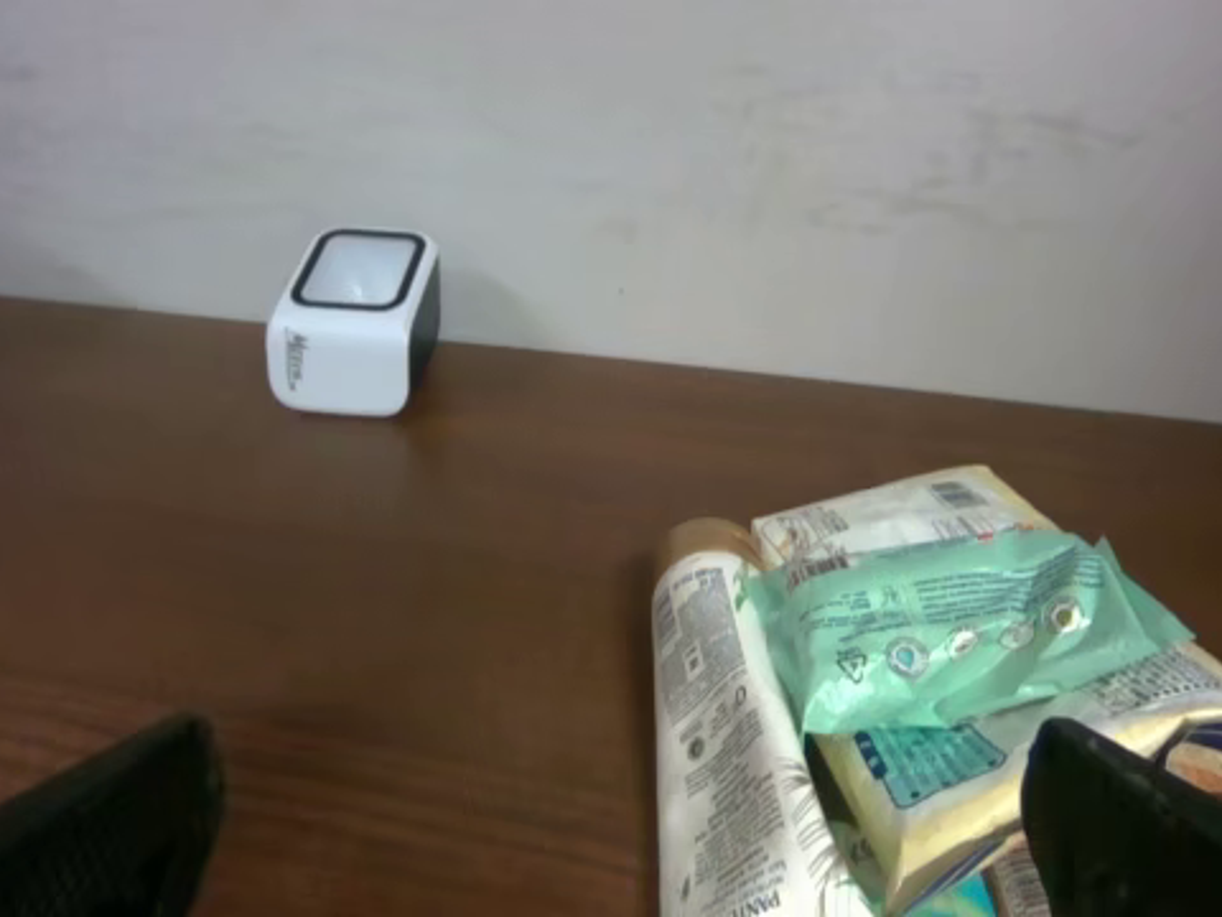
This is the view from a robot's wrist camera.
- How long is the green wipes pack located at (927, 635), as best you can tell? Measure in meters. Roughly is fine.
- 0.12 m
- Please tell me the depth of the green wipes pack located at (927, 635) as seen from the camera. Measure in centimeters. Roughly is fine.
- 26 cm
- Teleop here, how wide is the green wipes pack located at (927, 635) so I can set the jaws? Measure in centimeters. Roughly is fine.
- 6 cm
